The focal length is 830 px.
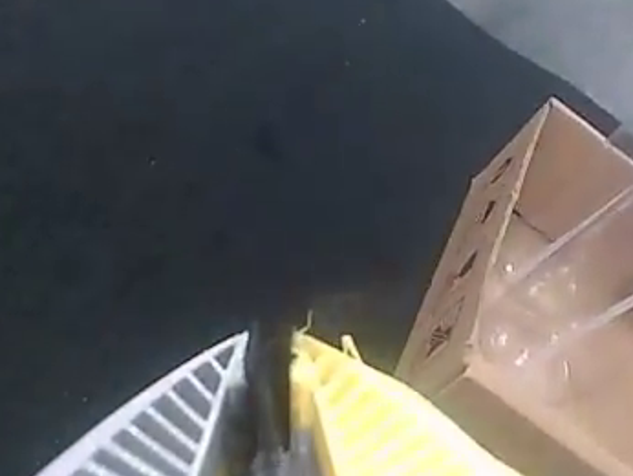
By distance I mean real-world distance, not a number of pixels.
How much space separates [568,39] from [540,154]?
24.1 centimetres

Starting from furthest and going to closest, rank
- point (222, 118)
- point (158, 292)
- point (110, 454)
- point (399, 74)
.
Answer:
point (399, 74) > point (222, 118) > point (158, 292) > point (110, 454)

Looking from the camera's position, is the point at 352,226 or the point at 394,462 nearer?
the point at 394,462

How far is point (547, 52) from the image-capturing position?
0.544 m

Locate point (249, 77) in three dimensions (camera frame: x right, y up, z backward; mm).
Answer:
(-25, 60, -314)

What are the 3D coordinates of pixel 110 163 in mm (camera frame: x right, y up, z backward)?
(-63, 23, -258)

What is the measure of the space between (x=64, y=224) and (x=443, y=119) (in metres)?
0.186

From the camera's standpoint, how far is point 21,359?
20.9cm

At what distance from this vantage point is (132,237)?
0.807ft

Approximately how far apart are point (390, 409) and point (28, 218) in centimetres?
14.8

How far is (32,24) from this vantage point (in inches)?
10.78

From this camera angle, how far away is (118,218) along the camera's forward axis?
9.75 inches

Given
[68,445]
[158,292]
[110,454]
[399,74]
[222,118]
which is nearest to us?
[110,454]

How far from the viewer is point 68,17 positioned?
28.4 cm

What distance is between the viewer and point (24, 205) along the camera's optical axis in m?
0.235

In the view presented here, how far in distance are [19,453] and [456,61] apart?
27.9cm

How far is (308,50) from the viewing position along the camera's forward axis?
1.125 ft

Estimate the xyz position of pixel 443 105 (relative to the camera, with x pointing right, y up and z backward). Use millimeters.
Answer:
(57, 60, -370)

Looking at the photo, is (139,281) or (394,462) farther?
(139,281)

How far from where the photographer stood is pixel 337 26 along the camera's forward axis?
363 mm

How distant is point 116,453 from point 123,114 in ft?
0.601

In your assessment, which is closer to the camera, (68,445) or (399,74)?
(68,445)

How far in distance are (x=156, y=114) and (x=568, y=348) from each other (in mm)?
176
